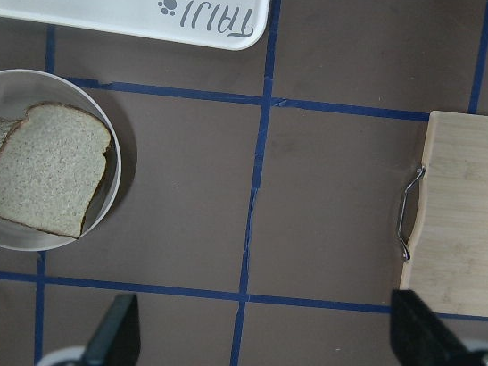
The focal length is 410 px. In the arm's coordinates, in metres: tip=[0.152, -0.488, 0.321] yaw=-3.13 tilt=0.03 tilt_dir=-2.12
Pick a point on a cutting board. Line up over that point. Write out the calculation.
Cutting board: pixel (459, 268)
Going straight down, the gripper lands at: (238, 177)
Offset right in the picture ≈ 0.257 m
Offset up in the picture ≈ -0.112 m
Picture right, in the arm's axes = (cos(yaw), sin(yaw)) = (cos(-3.13), sin(-3.13)) = (-1.000, -0.012)
Picture up, in the arm's axes = (-sin(yaw), cos(yaw)) = (0.012, -1.000)
Move = offset right × picture right + offset up × picture up = 0.257 × (-1.000, -0.012) + (-0.112) × (0.012, -1.000) = (-0.258, 0.109) m
New position = tip + move = (0.152, -0.488) + (-0.258, 0.109) = (-0.106, -0.379) m
Distance to move = √((-0.258)² + 0.109²) = 0.280 m
Lined up before the move (within 0.02 m)? 0.280 ≥ 0.02, so no
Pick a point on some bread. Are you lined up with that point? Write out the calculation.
Bread: pixel (45, 174)
Going straight down, the gripper lands at: (238, 177)
Offset right in the picture ≈ -0.198 m
Offset up in the picture ≈ 0.017 m
Picture right, in the arm's axes = (cos(yaw), sin(yaw)) = (cos(-3.13), sin(-3.13)) = (-1.000, -0.012)
Picture up, in the arm's axes = (-sin(yaw), cos(yaw)) = (0.012, -1.000)
Move = offset right × picture right + offset up × picture up = -0.198 × (-1.000, -0.012) + 0.017 × (0.012, -1.000) = (0.198, -0.015) m
New position = tip + move = (0.152, -0.488) + (0.198, -0.015) = (0.350, -0.503) m
Distance to move = √(0.198² + (-0.015)²) = 0.199 m
Lined up (within 0.02 m)? 0.199 ≥ 0.02, so no
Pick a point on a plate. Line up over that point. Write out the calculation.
Plate: pixel (2, 94)
Going straight down, the gripper lands at: (238, 177)
Offset right in the picture ≈ -0.250 m
Offset up in the picture ≈ 0.101 m
Picture right, in the arm's axes = (cos(yaw), sin(yaw)) = (cos(-3.13), sin(-3.13)) = (-1.000, -0.012)
Picture up, in the arm's axes = (-sin(yaw), cos(yaw)) = (0.012, -1.000)
Move = offset right × picture right + offset up × picture up = -0.250 × (-1.000, -0.012) + 0.101 × (0.012, -1.000) = (0.251, -0.098) m
New position = tip + move = (0.152, -0.488) + (0.251, -0.098) = (0.403, -0.586) m
Distance to move = √(0.251² + (-0.098)²) = 0.269 m
Lined up before the move (within 0.02 m)? 0.269 ≥ 0.02, so no
